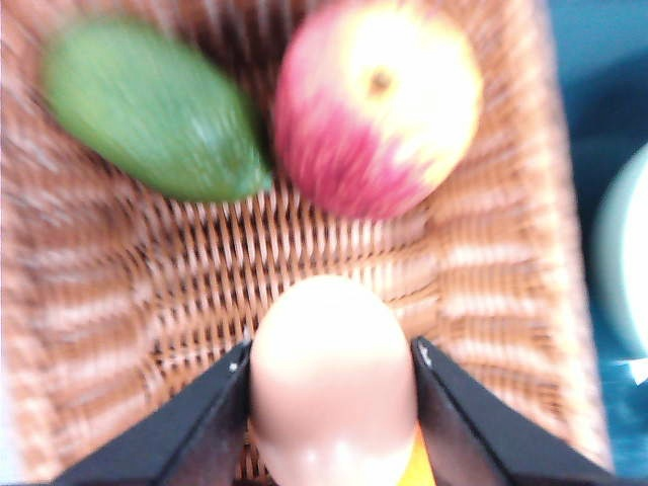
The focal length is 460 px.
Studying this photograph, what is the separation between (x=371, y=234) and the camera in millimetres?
212

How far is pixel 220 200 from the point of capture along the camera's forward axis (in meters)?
0.174

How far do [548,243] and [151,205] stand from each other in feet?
0.529

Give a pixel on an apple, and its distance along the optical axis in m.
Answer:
(380, 106), 0.141 m

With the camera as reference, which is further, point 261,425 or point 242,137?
point 242,137

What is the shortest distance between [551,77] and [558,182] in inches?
3.53

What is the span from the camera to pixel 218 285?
8.03 inches

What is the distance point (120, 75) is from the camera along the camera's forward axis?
0.147 metres

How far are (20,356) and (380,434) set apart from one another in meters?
0.117

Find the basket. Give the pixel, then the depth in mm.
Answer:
[486,304], 192 mm

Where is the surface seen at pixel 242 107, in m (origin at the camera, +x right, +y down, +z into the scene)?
(-0.033, -0.048, 0.163)

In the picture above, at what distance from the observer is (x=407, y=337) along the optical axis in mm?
215

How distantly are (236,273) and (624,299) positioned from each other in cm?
16.4

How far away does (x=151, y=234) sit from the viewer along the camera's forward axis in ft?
0.658

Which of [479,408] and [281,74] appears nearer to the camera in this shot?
[479,408]

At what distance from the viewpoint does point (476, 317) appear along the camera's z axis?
7.81 inches

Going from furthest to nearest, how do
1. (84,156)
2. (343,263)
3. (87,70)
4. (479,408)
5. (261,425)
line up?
1. (343,263)
2. (84,156)
3. (87,70)
4. (261,425)
5. (479,408)

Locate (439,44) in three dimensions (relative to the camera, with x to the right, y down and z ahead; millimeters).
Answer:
(33, -64, 149)

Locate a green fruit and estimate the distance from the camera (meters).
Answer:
[153, 117], 0.151 meters

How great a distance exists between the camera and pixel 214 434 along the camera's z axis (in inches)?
3.53
